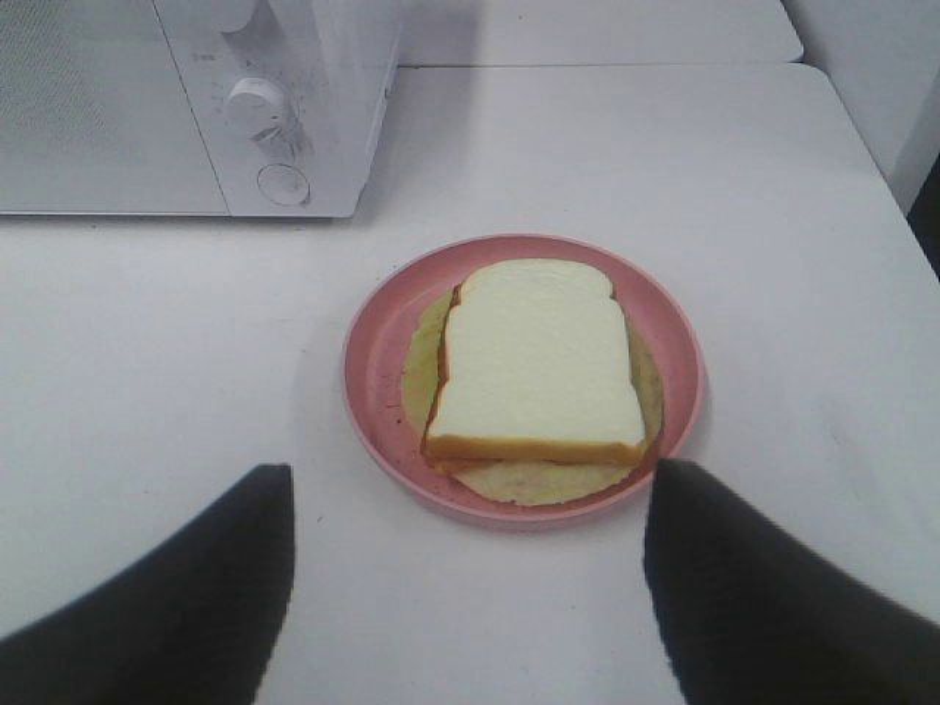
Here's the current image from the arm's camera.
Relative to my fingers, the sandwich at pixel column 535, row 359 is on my right.
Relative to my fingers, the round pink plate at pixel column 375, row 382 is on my left.
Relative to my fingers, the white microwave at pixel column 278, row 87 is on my left.
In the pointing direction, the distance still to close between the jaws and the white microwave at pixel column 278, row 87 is 38 cm.
